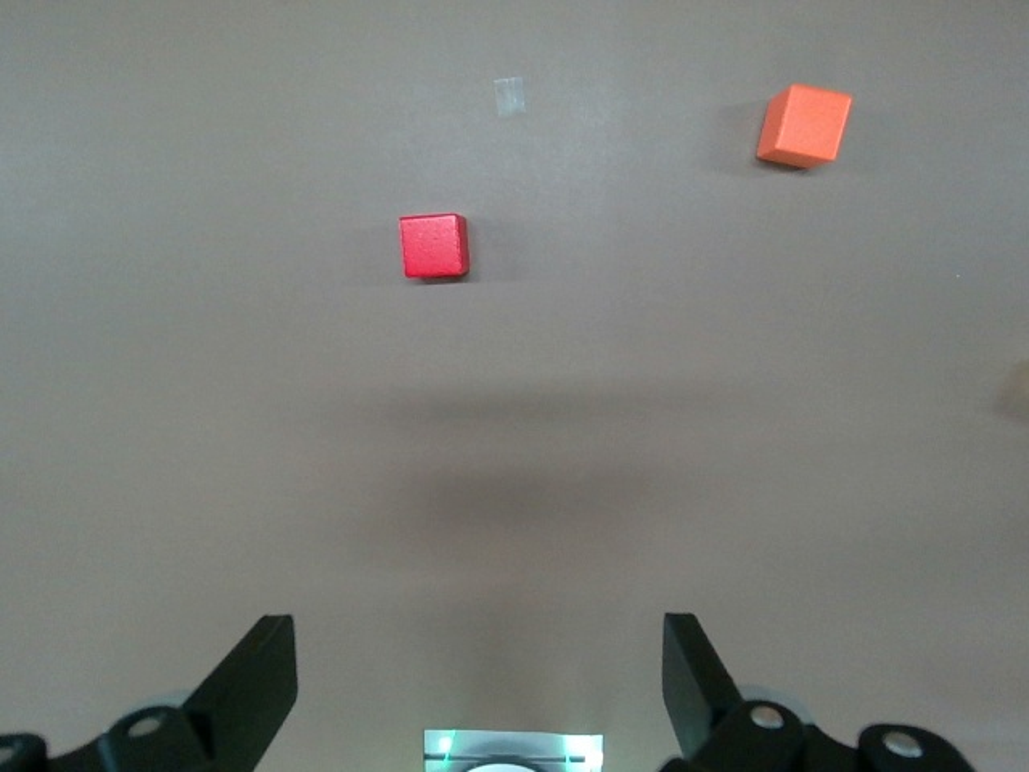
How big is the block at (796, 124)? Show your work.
True span ≈ 6.0 cm
Opposite edges: (765, 118), (841, 134)
Span in pixels = √((841 - 765)² + (134 - 118)²) = 78 px
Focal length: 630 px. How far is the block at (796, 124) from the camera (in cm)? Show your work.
Depth = focal length · true span / span in pixels = 630 · 6.0 / 78 = 48.5 cm
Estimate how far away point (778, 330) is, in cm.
56.8
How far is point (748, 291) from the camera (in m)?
0.56
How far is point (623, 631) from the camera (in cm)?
64.1
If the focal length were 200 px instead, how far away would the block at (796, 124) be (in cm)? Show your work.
Depth = focal length · true span / span in pixels = 200 · 6.0 / 78 = 15.4 cm
